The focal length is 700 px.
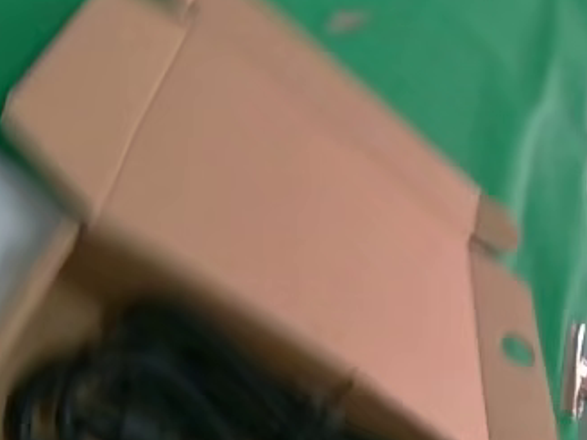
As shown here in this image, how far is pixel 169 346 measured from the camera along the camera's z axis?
0.302 meters

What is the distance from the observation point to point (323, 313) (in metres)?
0.330

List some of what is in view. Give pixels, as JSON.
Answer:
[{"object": "cables", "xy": [204, 433]}]

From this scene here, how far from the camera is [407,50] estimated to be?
1.686ft

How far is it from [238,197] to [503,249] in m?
0.234

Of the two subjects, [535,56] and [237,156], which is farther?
[535,56]

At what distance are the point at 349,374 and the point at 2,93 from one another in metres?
0.200

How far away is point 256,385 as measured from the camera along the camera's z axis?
30.8 cm

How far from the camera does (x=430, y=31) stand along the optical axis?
53.8cm

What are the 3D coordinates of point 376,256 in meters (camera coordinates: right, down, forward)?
(0.047, 0.021, 0.394)

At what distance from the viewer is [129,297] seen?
306 mm

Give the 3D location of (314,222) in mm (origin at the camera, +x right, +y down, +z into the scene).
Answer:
(11, 2, 375)

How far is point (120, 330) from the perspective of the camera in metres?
0.301

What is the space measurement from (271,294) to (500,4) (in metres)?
0.419

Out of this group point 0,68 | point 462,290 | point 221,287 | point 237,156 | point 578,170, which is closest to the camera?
point 221,287

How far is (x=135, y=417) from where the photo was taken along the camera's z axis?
0.288 meters

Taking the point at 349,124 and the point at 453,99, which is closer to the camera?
the point at 349,124
